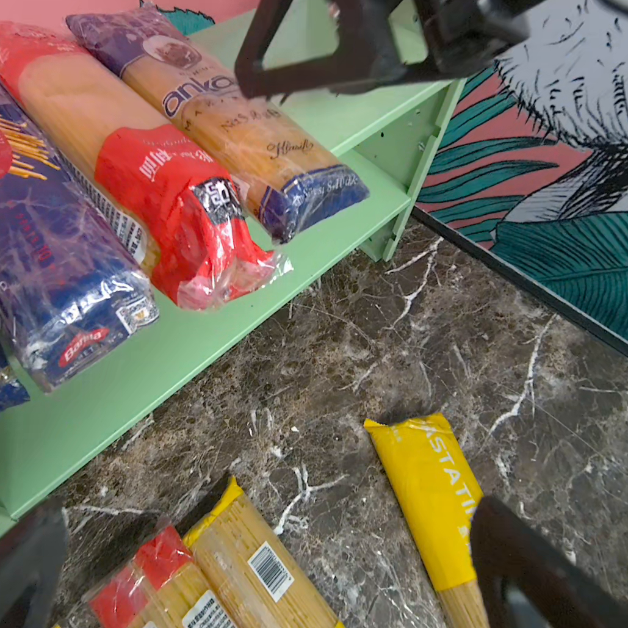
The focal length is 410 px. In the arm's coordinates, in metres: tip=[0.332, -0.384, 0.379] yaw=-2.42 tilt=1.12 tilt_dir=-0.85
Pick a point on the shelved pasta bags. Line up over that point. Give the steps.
Shelved pasta bags: pixel (46, 235)
Going straight down, the gripper lands at: (258, 597)
Offset right in the picture ~ -0.101 m
Offset up in the picture ~ 0.118 m
Picture right, in the arm's axes = (cos(yaw), sin(yaw)) = (cos(-2.42), sin(-2.42)) = (-0.751, -0.661)
Picture up, in the arm's axes = (-sin(yaw), cos(yaw)) = (0.661, -0.751)
Move = offset right * picture right + offset up * picture up = -0.101 * (-0.751, -0.661) + 0.118 * (0.661, -0.751) = (0.154, -0.022) m
New position = tip + move = (0.332, -0.384) + (0.154, -0.022) = (0.486, -0.406) m
Distance to move = sqrt(0.154**2 + (-0.022)**2) = 0.156 m
Already lined up (within 0.02 m)? 0.156 >= 0.02, so no
